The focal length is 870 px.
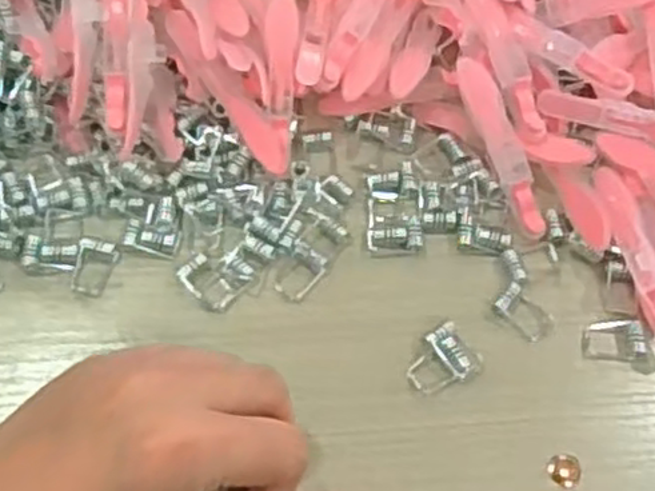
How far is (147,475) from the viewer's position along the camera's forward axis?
0.787 ft

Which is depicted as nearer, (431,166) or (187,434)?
(187,434)

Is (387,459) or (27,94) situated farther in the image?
(27,94)

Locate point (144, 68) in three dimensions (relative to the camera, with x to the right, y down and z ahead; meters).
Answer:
(-0.074, -0.072, 0.353)

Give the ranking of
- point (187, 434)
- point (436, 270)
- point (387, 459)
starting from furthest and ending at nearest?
point (436, 270), point (387, 459), point (187, 434)

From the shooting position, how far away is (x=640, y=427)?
1.072 ft

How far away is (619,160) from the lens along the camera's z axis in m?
0.354

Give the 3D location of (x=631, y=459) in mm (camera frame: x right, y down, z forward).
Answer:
(113, 79, 321)

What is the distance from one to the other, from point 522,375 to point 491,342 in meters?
0.017

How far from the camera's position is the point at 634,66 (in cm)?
38.1

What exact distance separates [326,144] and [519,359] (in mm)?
122

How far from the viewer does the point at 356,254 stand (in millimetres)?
354

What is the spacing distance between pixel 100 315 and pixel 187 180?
6.6cm

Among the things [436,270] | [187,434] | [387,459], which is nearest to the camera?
[187,434]

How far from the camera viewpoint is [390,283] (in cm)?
35.0

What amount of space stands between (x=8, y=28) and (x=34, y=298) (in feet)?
0.368

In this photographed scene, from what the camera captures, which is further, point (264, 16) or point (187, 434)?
point (264, 16)

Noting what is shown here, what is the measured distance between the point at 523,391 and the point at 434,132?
119 millimetres

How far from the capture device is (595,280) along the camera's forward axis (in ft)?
1.155

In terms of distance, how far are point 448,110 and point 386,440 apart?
14.8 cm

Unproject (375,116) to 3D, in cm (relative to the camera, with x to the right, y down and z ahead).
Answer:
(2.1, -5.6, 38.0)

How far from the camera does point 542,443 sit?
32.4cm

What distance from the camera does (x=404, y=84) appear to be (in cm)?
36.4
